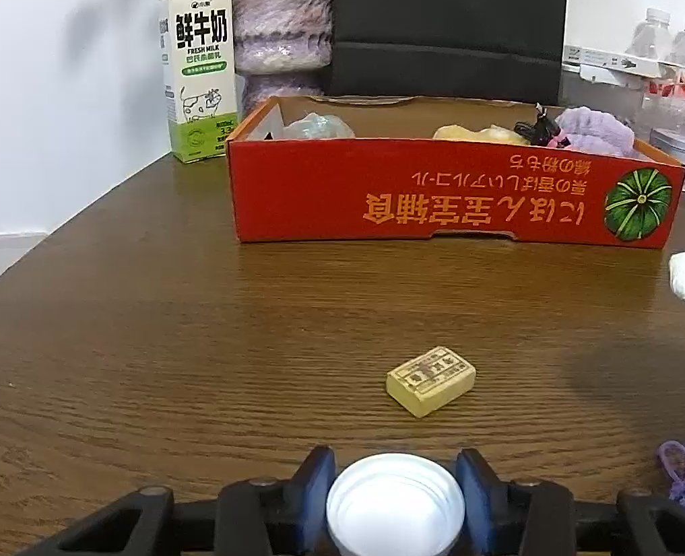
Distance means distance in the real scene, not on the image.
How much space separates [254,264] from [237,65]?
332 millimetres

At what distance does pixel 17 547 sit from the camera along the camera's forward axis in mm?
133

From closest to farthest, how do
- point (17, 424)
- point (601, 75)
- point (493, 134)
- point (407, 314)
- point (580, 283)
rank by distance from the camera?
point (17, 424) → point (407, 314) → point (580, 283) → point (493, 134) → point (601, 75)

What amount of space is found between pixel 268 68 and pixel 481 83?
23.4 centimetres

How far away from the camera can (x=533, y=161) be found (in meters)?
0.304

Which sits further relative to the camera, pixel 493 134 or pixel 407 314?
pixel 493 134

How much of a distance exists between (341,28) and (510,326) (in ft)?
1.362

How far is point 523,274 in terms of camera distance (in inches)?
11.56

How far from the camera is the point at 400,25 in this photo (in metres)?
0.503

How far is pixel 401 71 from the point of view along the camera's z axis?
525 millimetres

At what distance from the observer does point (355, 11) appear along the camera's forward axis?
503 millimetres

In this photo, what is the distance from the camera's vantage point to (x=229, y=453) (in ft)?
0.578

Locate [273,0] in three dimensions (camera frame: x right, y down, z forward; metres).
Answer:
(-0.082, -0.306, 0.490)

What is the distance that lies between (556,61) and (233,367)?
47.3 centimetres

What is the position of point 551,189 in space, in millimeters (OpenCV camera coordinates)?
(138, -62, 313)

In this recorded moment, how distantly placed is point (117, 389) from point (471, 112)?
0.440m

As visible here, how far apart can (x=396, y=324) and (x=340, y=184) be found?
110 mm

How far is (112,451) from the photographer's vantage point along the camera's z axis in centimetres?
17.7

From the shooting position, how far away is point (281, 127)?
49.4cm

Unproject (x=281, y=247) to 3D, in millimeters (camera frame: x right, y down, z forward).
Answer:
(-40, -21, 330)

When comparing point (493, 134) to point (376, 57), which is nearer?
point (493, 134)

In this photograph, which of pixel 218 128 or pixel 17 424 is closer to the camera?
pixel 17 424

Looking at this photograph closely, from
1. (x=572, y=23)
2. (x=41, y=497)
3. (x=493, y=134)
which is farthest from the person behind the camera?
(x=572, y=23)
